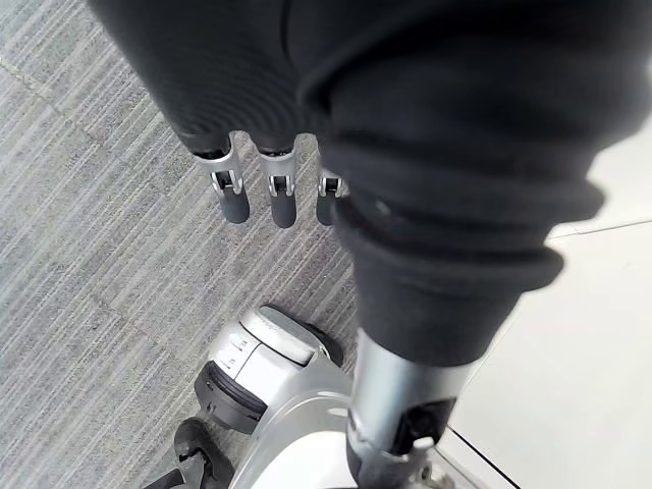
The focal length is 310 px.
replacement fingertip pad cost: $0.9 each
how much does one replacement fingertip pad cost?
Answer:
one replacement fingertip pad costs $0.9.
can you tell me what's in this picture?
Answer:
a close-up of a black and silver robot hand over a grey striped floor, with silver and black robot parts below and a plain white surface on the right.
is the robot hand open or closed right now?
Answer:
open, fingers extended
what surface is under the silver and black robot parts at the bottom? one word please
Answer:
floor
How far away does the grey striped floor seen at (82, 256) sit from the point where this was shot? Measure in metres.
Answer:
0.579 m
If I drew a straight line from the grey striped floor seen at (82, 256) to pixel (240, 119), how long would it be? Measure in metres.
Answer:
0.667 m
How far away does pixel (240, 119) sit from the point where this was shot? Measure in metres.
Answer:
0.089 m
